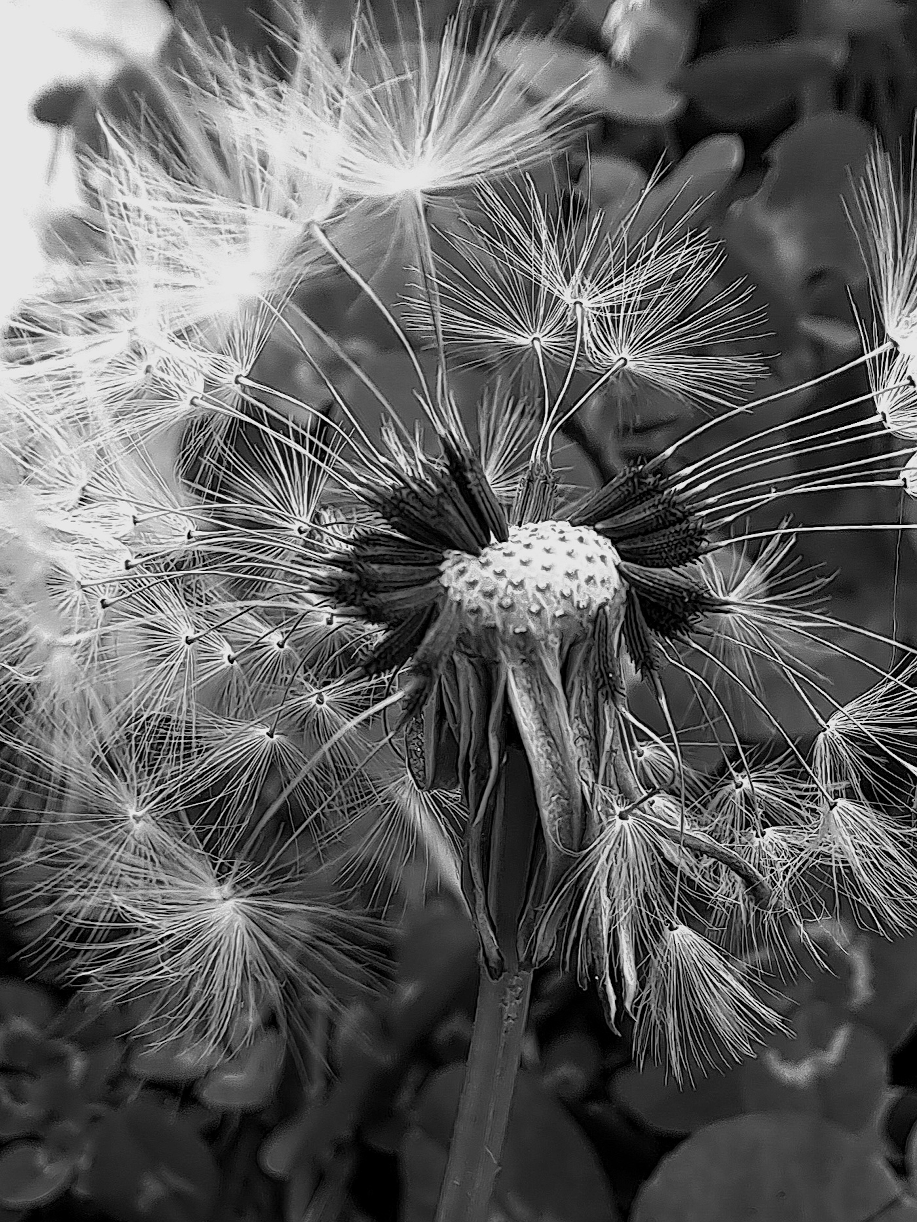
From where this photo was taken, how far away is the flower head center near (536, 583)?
2.9 in

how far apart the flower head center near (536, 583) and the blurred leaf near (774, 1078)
1.3 in

